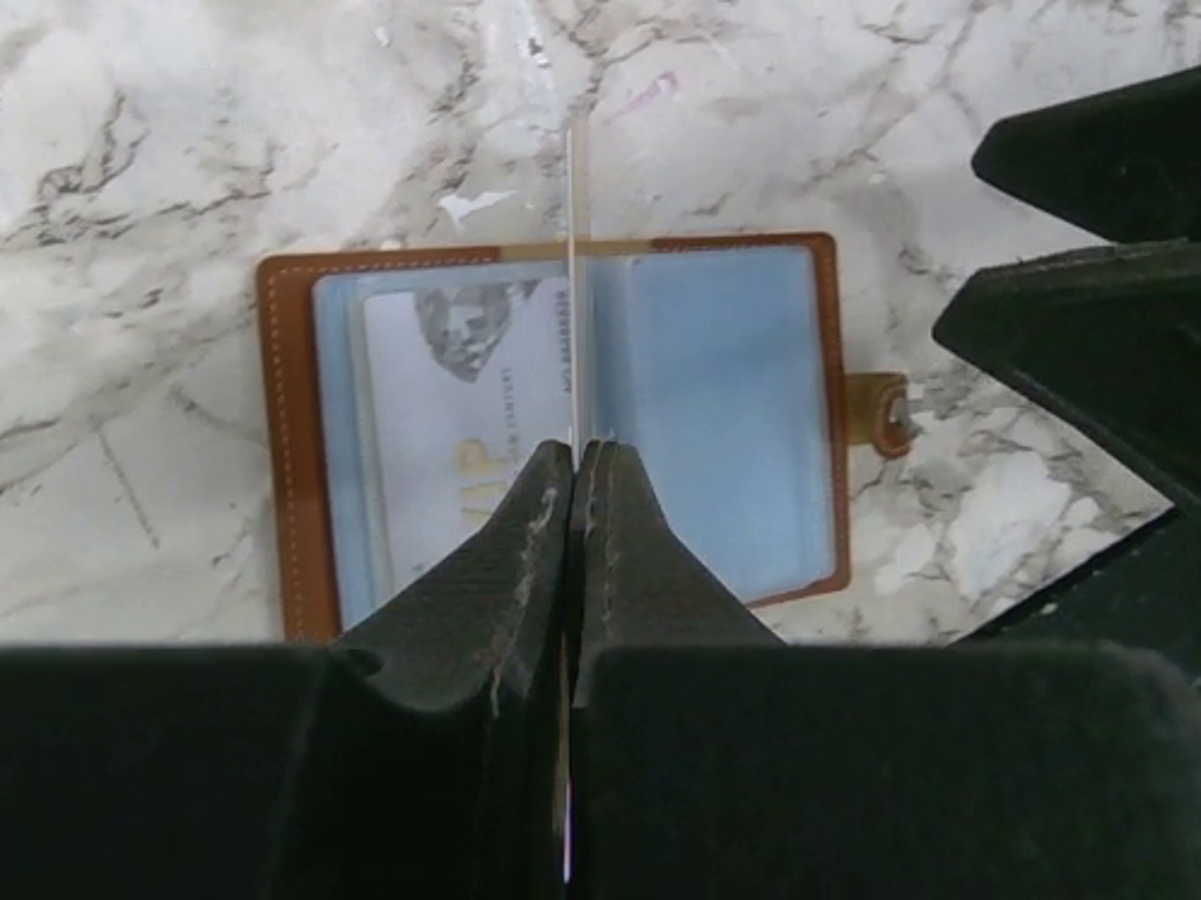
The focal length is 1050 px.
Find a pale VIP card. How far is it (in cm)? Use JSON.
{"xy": [469, 346], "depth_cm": 24.6}
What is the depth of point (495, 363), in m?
0.25
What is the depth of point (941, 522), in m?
0.33
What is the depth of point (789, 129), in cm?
30.3
